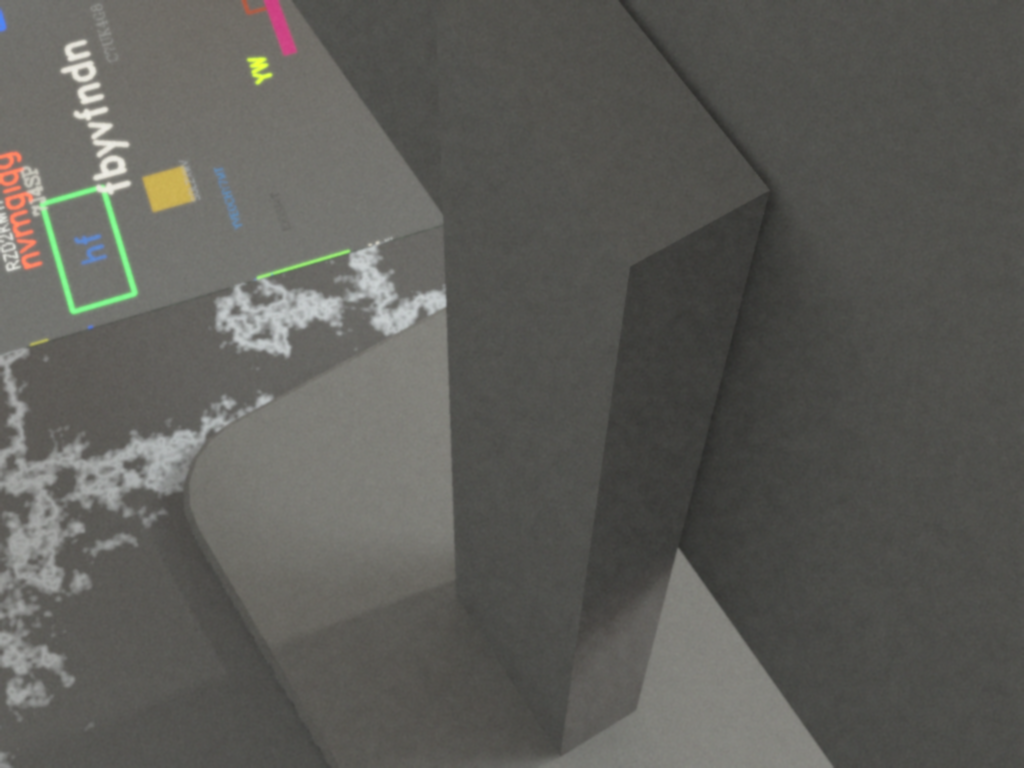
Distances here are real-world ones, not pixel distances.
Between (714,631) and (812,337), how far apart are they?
9.79 inches

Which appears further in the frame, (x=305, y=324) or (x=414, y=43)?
(x=305, y=324)

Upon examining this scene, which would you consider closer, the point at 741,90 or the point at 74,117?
the point at 741,90

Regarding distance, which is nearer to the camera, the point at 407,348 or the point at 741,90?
the point at 741,90

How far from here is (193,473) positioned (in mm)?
554

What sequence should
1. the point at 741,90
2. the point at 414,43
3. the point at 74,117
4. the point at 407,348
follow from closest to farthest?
the point at 741,90, the point at 414,43, the point at 407,348, the point at 74,117

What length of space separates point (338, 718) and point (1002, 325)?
316 millimetres

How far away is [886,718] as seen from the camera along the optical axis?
0.354m

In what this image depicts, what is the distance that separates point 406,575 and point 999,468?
0.974 ft

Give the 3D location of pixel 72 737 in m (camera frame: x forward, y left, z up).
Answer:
(0.529, 0.123, -0.099)

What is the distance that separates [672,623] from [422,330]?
0.388 feet

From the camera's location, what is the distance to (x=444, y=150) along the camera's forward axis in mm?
331

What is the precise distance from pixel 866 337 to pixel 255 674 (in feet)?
0.982

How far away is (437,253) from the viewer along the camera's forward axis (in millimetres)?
599

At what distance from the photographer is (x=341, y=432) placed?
0.560 meters

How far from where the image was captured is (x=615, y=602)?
0.421 meters

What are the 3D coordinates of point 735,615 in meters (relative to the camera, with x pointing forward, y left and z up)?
(0.406, -0.048, -0.050)

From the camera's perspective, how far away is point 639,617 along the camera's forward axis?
0.443 m

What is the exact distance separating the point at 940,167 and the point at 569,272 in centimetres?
7.9

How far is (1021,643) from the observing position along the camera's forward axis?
286 mm

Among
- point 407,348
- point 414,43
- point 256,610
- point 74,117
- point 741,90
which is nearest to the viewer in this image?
point 741,90

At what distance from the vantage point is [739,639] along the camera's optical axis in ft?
1.751

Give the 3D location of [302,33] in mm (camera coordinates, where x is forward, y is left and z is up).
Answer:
(1515, 168, 281)
